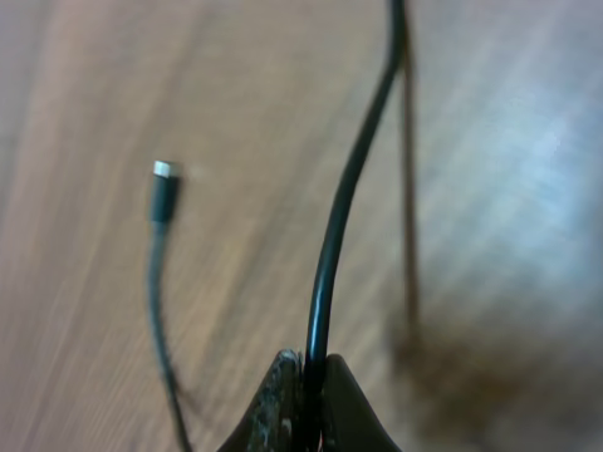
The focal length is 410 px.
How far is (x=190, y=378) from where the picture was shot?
0.652 feet

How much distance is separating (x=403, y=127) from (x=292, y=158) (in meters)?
0.05

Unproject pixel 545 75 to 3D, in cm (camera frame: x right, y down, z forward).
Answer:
(6.5, -4.0, 10.4)

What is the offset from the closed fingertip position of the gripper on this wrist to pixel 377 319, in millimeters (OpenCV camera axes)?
(21, -3, 41)

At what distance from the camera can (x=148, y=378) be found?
22.1 cm

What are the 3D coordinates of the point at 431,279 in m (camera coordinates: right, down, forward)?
(0.040, 0.017, 0.125)

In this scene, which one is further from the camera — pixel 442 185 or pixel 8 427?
pixel 8 427

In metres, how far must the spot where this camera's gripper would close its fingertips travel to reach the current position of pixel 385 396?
0.05

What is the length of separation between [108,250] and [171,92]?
10.3 centimetres

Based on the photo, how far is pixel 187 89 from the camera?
0.646ft

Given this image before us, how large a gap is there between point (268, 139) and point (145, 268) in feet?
0.35

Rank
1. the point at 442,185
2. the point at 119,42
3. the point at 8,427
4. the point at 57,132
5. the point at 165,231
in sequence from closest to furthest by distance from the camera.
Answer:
the point at 442,185, the point at 165,231, the point at 119,42, the point at 57,132, the point at 8,427

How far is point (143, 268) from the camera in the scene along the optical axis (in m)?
0.22

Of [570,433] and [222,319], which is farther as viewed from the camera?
[222,319]

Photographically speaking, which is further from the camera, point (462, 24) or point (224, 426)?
point (224, 426)

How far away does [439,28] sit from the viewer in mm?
122

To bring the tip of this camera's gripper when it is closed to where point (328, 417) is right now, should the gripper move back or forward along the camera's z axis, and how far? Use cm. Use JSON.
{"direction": "back", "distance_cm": 2.9}

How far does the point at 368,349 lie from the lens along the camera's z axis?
13.9cm

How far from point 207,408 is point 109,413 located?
0.09 m

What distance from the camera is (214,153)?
0.609 feet

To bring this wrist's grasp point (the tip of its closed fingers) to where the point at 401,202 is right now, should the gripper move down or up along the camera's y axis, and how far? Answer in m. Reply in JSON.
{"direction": "up", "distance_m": 0.042}

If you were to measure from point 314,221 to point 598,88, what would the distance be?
94mm

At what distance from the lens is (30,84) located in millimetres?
310

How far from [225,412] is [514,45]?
0.18m

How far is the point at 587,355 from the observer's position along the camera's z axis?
0.10m

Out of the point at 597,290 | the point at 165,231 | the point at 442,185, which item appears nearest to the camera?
the point at 597,290

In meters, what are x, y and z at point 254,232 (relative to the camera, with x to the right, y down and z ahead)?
(-0.019, 0.003, 0.171)
